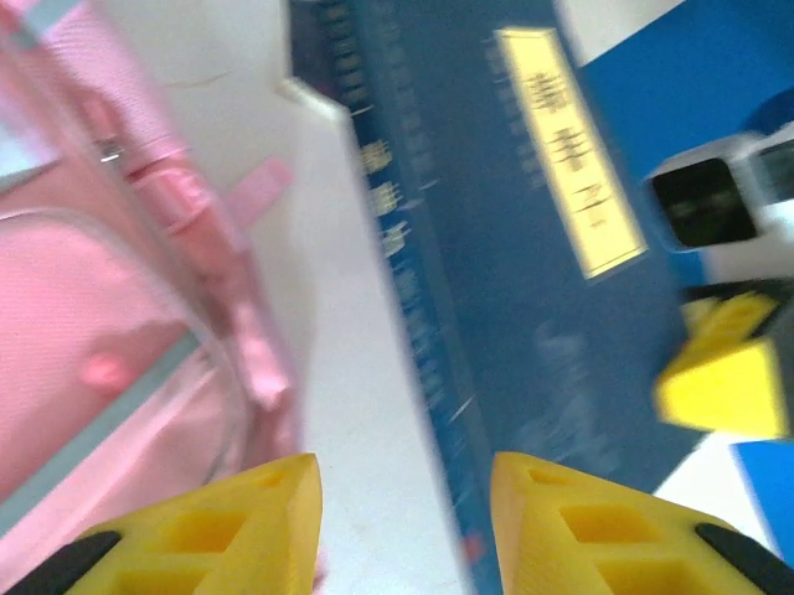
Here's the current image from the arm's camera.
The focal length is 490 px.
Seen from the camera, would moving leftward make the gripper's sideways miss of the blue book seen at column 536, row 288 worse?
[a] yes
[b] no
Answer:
a
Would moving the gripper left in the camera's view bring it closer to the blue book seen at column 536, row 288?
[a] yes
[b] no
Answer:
b
